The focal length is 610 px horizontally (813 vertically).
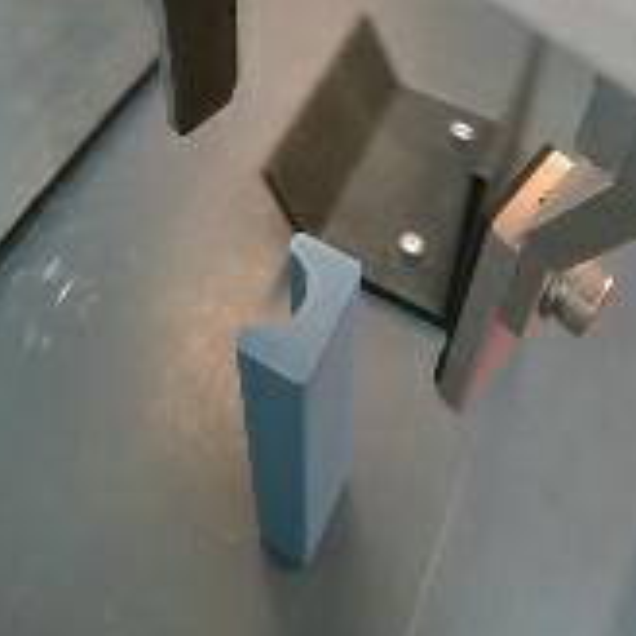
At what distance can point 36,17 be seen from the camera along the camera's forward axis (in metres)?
0.343

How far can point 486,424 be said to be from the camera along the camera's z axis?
0.277 metres

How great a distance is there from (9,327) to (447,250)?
0.226 metres

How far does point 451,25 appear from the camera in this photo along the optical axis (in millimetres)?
426

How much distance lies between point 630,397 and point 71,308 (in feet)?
0.893

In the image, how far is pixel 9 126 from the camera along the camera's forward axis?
0.325 meters

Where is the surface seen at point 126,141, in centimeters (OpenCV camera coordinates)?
(-11.8, -8.1, 36.7)

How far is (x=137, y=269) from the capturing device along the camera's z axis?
1.045 ft

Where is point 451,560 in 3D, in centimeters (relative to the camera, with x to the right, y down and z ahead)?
(5.4, 7.4, 24.7)

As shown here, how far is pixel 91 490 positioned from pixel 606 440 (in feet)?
0.748

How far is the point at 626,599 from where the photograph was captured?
0.791 feet

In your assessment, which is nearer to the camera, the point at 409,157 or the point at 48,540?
the point at 48,540

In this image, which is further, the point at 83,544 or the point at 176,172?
the point at 176,172

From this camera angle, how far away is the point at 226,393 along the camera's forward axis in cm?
28.3

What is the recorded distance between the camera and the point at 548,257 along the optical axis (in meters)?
0.103

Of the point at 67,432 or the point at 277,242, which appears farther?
the point at 277,242

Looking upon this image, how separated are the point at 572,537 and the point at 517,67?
24.3 centimetres

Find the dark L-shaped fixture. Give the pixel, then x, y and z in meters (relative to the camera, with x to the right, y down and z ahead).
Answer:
[385, 145], at (0.039, -0.075, 0.356)
